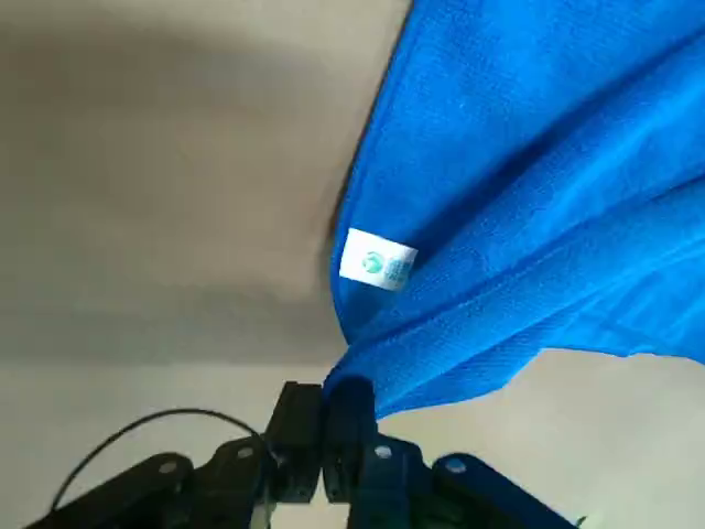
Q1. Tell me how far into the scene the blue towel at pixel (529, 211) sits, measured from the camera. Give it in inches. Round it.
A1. 7

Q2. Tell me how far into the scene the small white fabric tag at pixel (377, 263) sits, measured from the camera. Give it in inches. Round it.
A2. 7

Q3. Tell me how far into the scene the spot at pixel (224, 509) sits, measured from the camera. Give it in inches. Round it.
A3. 3

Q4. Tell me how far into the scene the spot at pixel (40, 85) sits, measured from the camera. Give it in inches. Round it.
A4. 5

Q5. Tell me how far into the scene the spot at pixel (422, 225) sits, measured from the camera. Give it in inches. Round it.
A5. 7

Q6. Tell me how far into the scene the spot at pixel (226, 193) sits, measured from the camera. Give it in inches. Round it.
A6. 6

